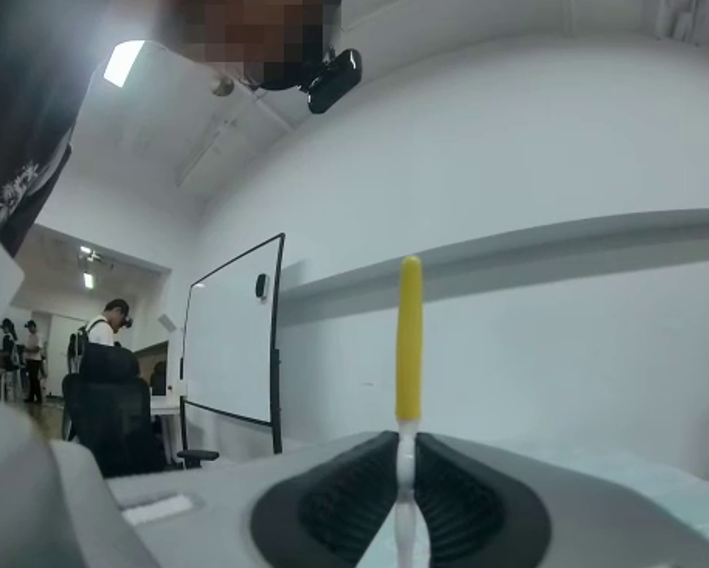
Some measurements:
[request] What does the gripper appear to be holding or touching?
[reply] A thin stick with a yellow end
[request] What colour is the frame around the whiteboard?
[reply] Black
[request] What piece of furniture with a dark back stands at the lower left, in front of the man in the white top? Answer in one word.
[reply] Chair
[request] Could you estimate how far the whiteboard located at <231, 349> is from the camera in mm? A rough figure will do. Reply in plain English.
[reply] Along the camera's viewing axis, the whiteboard located at <231, 349> is 1242 millimetres out.
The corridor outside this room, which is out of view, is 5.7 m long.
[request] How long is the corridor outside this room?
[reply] The corridor is 5.7 m long.
